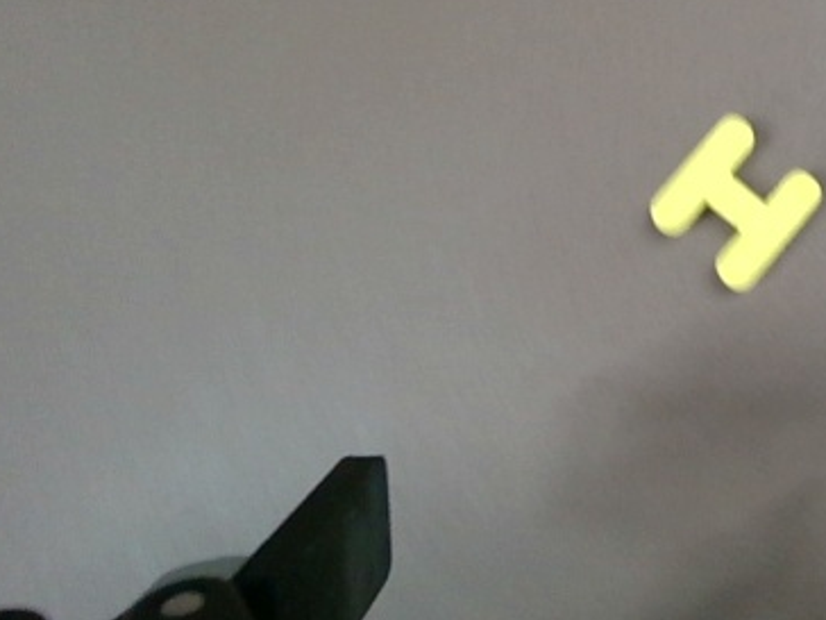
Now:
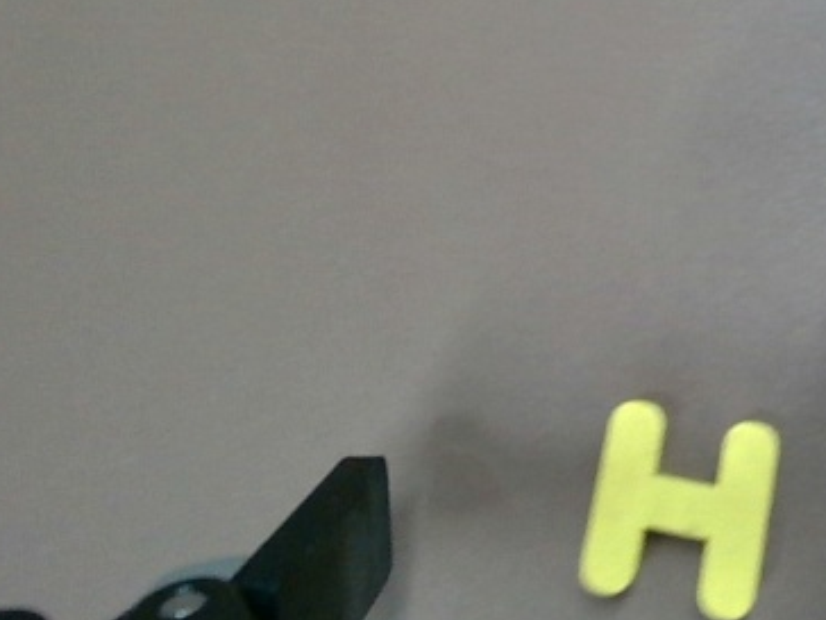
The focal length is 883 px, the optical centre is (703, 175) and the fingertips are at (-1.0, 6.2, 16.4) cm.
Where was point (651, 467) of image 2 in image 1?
[729, 167]
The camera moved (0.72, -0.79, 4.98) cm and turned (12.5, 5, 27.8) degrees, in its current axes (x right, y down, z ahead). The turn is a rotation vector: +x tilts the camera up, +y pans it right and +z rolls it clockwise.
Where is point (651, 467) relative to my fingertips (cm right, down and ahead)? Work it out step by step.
In image 1: (729, 167)
Lens distortion: small
Without the rotation = (729, 167) rotated by (-12.5, -5, -27.8) degrees = (694, 362)
Disparity in y = 362 - 467 = -105 px
Pixels from centre = 362 - 175 = 187 px
Depth = (focal length * move down - pixels from centre * move ahead) / disparity = (883 * (-0.79) - 187 * 4.98) / (-105) = (-697.57 - 931.26) / (-105) = -1628.83 / (-105) = 15.5 cm
Right of the camera = (x - centre x) * depth / focal length = (651 - 703) * 15.5 / 883 = -0.9 cm
Down from the camera = (y - centre y) * depth / focal length = (467 - 175) * 15.5 / 883 = 5.1 cm
Offset = (right, down, depth) - fingertips = (-0.9, 5.1, 15.5) - (-1.0, 6.2, 16.4) = (0.1, -1.1, -0.9) cm
Would the fingertips close on that exact spot? maybe
